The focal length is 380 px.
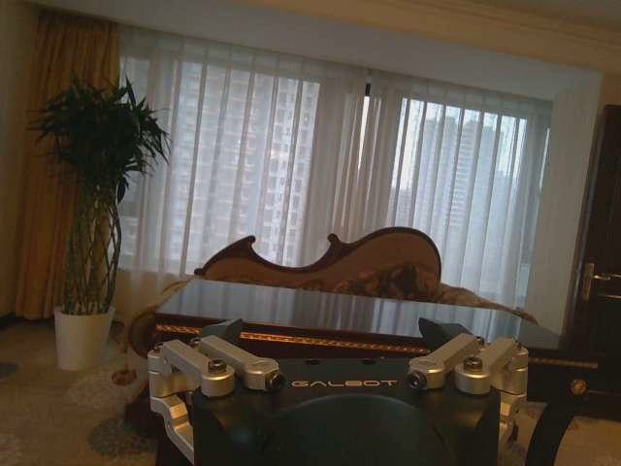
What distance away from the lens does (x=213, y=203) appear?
10.245ft

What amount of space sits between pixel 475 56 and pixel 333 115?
1.157 metres

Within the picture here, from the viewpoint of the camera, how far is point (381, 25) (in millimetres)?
2275

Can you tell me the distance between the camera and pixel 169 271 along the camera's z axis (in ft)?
10.225

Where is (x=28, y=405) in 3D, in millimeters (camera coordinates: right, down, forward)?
(-1386, 825, 1859)

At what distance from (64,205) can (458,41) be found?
2.976m

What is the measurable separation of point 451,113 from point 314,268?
1.921 m

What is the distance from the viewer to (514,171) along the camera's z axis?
3447 millimetres

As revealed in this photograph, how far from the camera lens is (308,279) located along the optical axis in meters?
2.498

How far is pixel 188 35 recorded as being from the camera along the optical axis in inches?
118.16

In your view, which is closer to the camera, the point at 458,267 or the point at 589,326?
the point at 589,326

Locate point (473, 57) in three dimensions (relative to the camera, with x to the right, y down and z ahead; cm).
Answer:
(106.4, -118.1, 249.7)

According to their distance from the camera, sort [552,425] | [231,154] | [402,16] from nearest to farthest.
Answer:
[552,425]
[402,16]
[231,154]

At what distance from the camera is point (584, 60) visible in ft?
7.971

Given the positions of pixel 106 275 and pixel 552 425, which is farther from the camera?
pixel 106 275

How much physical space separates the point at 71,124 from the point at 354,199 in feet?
6.846

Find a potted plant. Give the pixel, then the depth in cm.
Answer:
(95, 194), 228.1 cm

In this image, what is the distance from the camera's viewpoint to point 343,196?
10.687 ft
